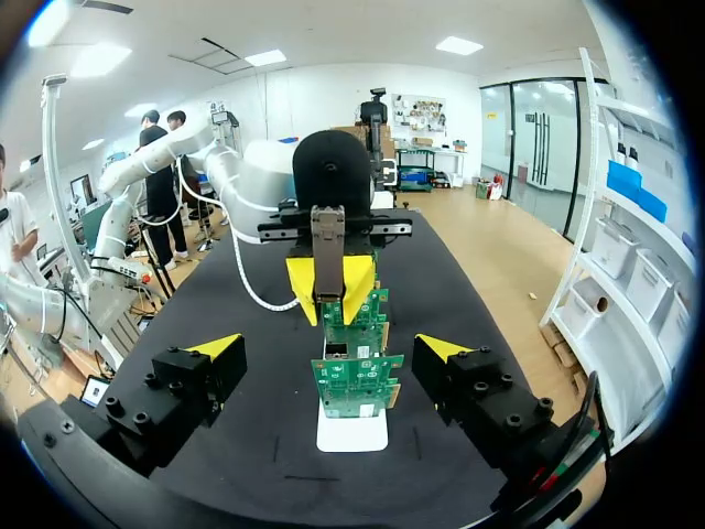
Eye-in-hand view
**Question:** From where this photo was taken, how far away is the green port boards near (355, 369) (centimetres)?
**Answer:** 15.2 centimetres from the camera.

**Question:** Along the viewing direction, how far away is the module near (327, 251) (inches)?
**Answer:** Depth: 4.1 inches.

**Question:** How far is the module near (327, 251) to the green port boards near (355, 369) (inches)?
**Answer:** approx 3.8 inches

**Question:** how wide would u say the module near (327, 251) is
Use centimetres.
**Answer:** Roughly 1.3 centimetres.

